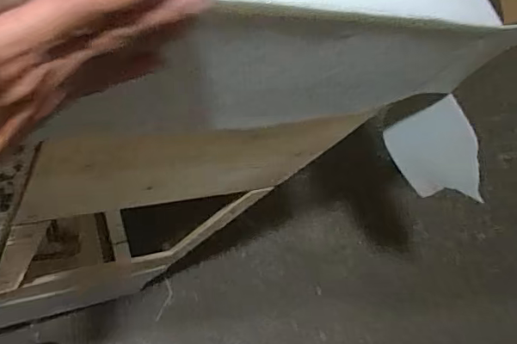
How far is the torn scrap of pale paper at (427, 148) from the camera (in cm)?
59.3
